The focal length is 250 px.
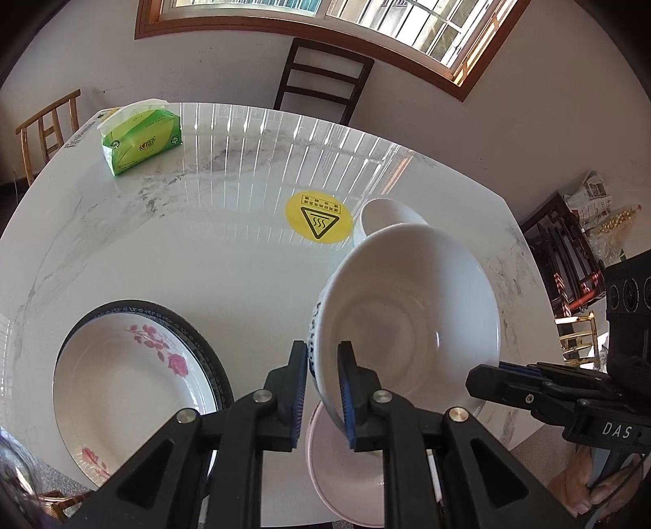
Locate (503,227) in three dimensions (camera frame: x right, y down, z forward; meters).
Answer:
(0.512, -0.152, 0.555)

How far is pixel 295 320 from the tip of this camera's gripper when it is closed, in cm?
13.3

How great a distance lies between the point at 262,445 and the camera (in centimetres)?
6.3

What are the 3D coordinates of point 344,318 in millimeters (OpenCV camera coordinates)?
(13, 21, 139)

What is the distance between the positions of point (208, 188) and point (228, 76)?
33.36 inches

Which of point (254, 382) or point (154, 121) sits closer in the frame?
point (254, 382)

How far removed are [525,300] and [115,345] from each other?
0.712m

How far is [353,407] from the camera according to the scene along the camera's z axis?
0.073m

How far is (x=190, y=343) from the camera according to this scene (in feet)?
0.596

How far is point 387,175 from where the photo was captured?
456 mm

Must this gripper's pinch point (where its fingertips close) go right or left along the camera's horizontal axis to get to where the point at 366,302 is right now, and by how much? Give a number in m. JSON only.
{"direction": "right", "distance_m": 0.027}

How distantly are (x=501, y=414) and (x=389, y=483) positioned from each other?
39.5 cm

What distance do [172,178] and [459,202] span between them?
59.1cm

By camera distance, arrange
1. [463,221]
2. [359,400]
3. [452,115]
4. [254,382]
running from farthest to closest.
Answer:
[452,115]
[463,221]
[254,382]
[359,400]

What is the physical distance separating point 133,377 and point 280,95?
106.9 centimetres

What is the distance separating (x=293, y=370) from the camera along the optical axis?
0.093 metres

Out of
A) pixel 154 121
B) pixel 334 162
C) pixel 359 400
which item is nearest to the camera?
pixel 359 400

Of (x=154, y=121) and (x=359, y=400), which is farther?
(x=154, y=121)

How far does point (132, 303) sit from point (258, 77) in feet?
3.367

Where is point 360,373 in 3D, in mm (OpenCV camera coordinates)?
(15, 35, 91)

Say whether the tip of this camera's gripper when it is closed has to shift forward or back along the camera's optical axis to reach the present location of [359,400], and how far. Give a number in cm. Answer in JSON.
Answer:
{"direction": "back", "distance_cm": 5.5}

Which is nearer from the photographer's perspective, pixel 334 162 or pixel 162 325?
pixel 162 325

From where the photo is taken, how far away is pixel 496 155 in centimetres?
110.6

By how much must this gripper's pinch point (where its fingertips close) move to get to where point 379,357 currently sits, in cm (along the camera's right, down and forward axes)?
(3.6, 1.2, 1.4)

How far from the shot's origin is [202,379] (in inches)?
6.71

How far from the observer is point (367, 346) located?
0.144 meters

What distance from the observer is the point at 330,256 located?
12.39 inches
